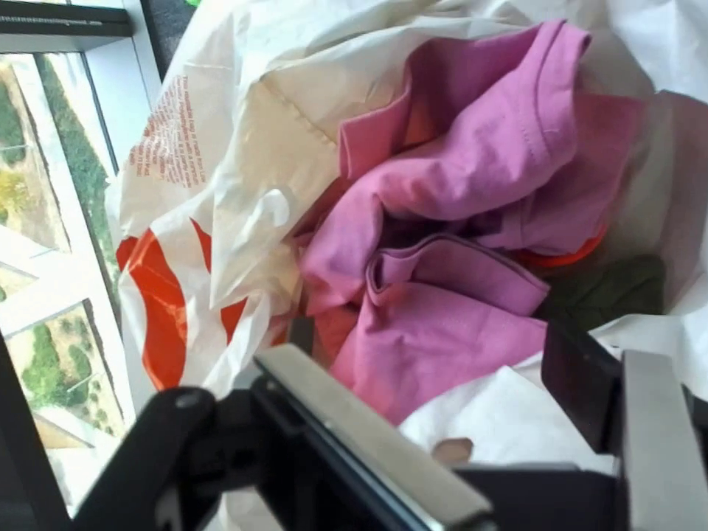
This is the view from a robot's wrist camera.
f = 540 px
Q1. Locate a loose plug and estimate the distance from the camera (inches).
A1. I can't tell, because I don't see any loose plug.

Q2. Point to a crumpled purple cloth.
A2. (470, 170)

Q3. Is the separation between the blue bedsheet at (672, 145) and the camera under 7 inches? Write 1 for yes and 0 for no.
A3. The camera can't see the blue bedsheet from here.

